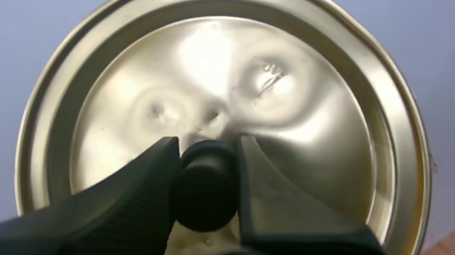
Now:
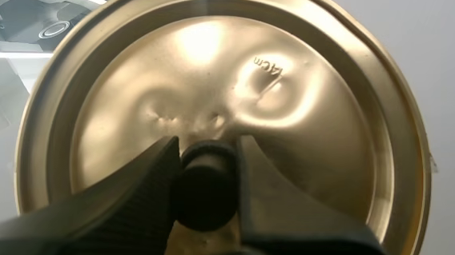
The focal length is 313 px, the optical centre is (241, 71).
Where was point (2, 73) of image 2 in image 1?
out of view
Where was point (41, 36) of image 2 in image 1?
out of view
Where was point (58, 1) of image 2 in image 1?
out of view
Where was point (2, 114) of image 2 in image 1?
out of view
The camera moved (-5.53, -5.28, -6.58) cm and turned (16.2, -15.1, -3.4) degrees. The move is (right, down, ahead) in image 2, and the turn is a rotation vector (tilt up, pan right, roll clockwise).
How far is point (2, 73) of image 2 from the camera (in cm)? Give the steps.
Same point in image 1: out of view, so can't triangulate
Estimated depth ≈ 294.2 cm
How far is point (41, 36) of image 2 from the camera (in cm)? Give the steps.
Same point in image 1: out of view, so can't triangulate
Estimated depth ≈ 339.6 cm
